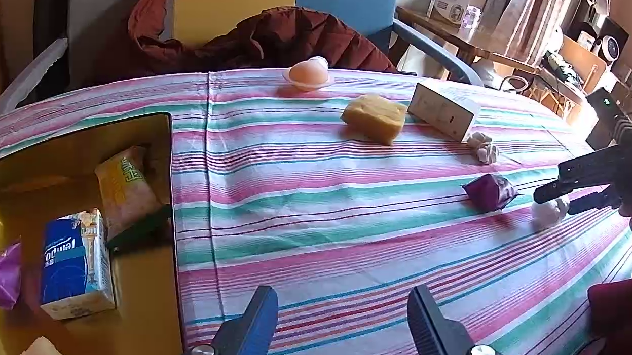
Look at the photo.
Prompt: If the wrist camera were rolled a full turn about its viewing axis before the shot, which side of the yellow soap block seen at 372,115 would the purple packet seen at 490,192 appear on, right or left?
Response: Right.

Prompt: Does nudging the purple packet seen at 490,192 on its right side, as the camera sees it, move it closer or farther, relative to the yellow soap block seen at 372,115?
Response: Closer.

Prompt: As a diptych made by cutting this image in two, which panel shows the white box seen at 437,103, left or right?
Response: Right.

